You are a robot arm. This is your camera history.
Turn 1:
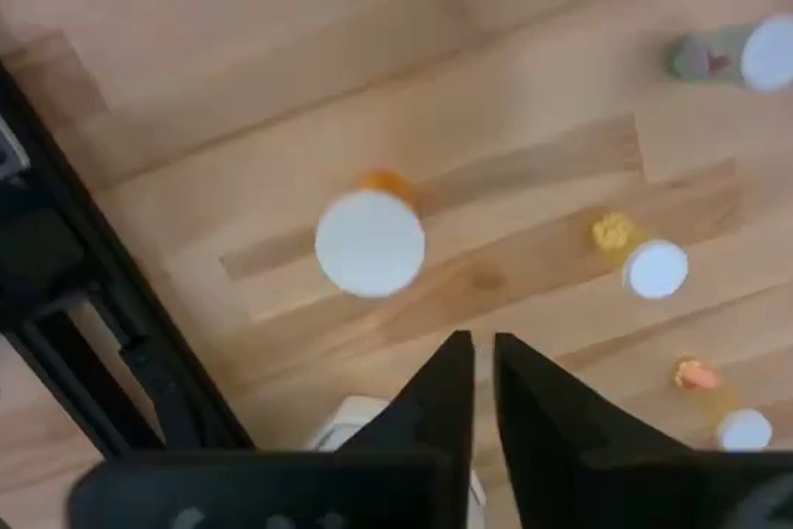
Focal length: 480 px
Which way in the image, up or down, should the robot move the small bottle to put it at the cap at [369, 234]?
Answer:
up
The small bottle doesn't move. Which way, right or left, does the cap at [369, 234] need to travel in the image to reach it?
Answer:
right
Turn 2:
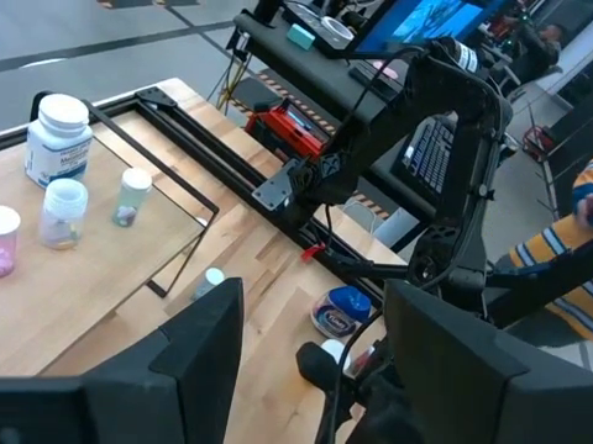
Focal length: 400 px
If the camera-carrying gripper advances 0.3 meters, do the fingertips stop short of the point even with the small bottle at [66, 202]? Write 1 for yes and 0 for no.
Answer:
0
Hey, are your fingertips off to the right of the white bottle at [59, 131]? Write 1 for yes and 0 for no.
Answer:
1
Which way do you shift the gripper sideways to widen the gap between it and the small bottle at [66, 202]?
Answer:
right
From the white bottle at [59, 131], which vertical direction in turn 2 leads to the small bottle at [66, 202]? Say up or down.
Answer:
down
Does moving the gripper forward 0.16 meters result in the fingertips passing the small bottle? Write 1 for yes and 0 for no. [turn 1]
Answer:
1
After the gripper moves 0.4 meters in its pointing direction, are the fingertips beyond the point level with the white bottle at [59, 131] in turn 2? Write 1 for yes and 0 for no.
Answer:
1
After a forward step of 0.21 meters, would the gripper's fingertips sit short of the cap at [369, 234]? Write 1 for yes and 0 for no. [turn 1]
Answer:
0
